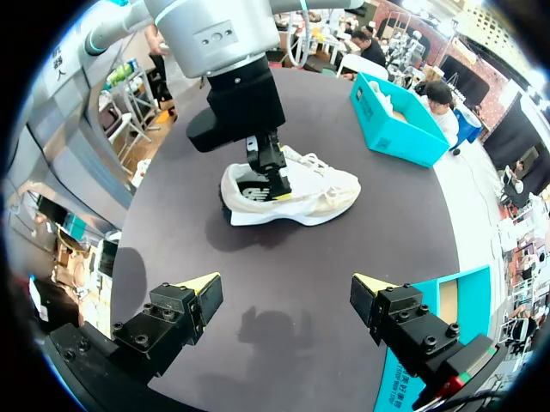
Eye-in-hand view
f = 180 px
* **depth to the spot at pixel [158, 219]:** 0.337 m
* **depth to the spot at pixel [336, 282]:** 0.327 m
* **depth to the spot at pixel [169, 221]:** 0.339 m
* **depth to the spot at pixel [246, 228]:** 0.355 m
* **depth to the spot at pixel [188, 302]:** 0.069 m
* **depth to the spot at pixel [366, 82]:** 0.485 m
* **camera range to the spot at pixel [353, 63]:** 1.104 m
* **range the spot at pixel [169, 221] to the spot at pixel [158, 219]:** 0.033 m
